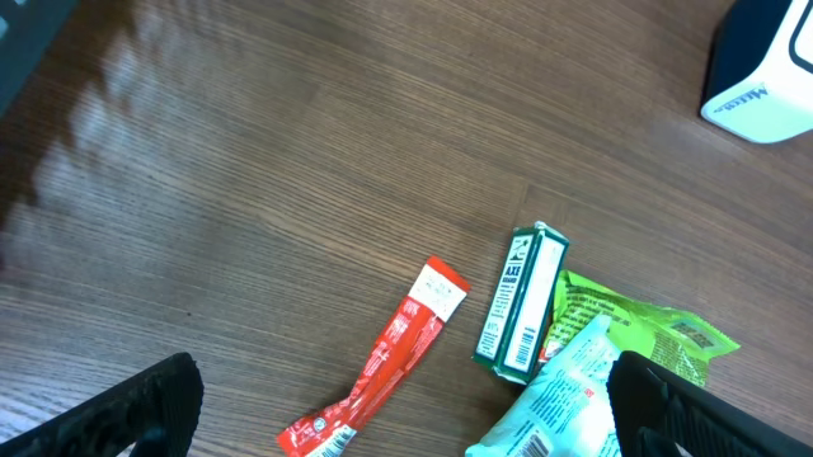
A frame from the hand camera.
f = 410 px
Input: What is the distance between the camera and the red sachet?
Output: 9.3 in
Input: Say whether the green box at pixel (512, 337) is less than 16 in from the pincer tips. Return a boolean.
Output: True
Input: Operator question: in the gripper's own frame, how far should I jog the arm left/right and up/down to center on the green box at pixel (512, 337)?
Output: 2.5 in to the right, then 3.8 in down
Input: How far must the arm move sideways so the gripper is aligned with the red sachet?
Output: 1.9 in to the left
